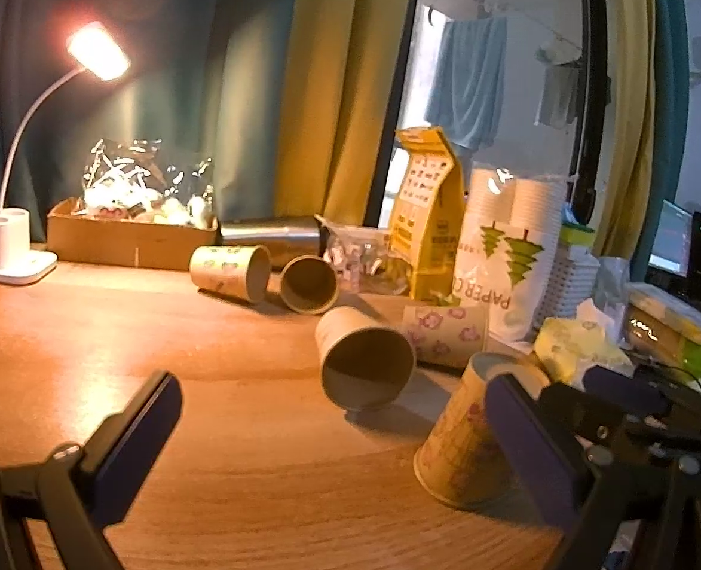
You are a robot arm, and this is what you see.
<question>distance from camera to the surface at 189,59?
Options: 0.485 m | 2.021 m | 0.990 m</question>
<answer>0.485 m</answer>
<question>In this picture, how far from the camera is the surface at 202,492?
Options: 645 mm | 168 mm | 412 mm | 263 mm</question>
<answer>168 mm</answer>
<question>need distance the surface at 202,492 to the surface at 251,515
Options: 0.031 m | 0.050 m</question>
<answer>0.031 m</answer>
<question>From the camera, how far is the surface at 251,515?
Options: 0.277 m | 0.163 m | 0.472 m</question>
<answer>0.163 m</answer>
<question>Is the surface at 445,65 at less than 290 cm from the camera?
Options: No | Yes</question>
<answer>Yes</answer>
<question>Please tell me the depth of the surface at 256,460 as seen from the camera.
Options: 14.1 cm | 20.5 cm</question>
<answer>20.5 cm</answer>
